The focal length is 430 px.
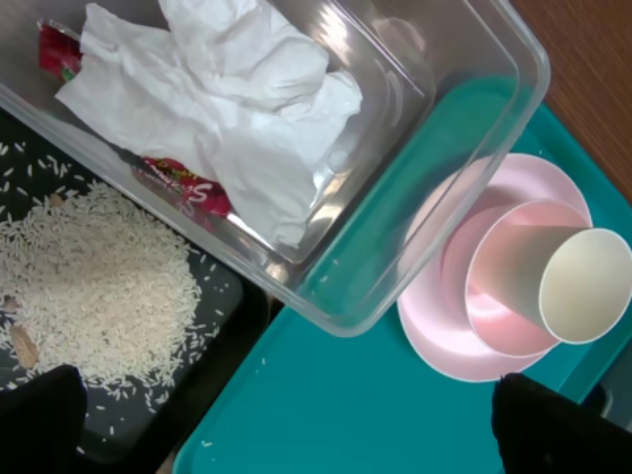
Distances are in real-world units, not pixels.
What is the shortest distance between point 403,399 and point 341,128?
0.233 m

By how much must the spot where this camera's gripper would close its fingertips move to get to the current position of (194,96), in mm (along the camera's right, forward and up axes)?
(-58, 128, 108)

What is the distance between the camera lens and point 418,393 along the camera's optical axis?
37.1cm

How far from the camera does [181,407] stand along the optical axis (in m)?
0.299

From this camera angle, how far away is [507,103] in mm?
239

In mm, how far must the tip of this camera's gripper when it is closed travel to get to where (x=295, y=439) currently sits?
278

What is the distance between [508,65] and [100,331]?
0.294m

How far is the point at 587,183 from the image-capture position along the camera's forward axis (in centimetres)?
37.9

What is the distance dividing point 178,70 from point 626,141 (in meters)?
0.391

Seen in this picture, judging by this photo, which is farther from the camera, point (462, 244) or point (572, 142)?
point (572, 142)

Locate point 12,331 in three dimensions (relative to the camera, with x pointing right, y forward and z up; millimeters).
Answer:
(-192, 257, -60)

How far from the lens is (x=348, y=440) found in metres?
0.358

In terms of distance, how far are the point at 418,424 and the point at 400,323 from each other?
0.100 m

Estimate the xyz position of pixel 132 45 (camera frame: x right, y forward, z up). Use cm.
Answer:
(-9.2, 20.7, 9.6)

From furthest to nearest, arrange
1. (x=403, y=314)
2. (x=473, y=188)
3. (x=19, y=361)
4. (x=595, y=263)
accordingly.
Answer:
(x=403, y=314) > (x=595, y=263) > (x=19, y=361) > (x=473, y=188)

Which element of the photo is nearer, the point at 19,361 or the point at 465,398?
the point at 19,361

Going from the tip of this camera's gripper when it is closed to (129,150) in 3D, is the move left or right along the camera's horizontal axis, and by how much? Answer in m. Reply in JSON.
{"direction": "left", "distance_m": 0.097}

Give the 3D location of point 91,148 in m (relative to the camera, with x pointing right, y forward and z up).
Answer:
(-0.120, 0.221, 0.047)

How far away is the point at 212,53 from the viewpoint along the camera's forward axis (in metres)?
0.219

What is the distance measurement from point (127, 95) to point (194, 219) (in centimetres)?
7.5

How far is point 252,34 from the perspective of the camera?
0.757 ft

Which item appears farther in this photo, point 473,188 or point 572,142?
point 572,142

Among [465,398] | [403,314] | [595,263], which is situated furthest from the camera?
[465,398]

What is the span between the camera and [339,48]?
291mm

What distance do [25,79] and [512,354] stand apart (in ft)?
1.254

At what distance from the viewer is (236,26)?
227mm

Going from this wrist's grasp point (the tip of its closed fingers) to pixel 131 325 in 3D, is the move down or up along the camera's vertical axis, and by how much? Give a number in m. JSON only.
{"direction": "down", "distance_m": 0.026}
